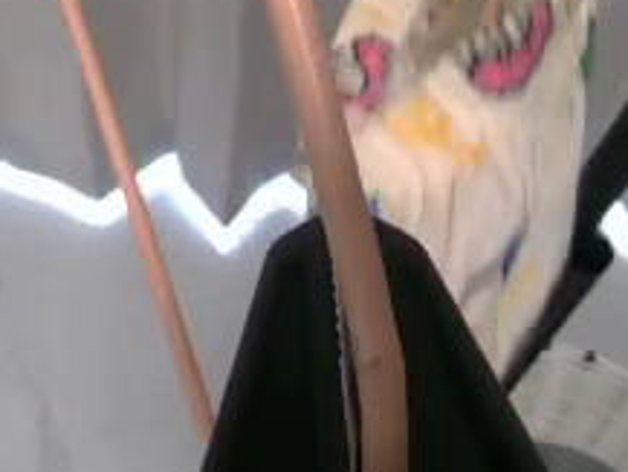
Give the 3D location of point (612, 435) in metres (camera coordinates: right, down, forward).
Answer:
(0.270, 0.182, 0.865)

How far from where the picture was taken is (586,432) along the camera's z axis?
88.3 centimetres

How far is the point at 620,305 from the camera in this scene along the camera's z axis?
1.327 meters

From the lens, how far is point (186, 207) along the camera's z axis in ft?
4.149

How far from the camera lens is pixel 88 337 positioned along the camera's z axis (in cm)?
116.6

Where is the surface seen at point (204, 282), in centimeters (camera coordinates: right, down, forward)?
(-14.6, 6.1, 122.6)

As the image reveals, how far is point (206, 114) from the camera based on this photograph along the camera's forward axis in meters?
1.121

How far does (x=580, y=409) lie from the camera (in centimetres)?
86.3

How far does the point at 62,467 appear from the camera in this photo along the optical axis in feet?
3.574

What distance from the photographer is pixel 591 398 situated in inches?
33.15

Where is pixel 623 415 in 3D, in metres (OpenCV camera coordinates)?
(0.273, 0.159, 0.840)

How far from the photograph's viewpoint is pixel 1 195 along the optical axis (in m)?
1.229
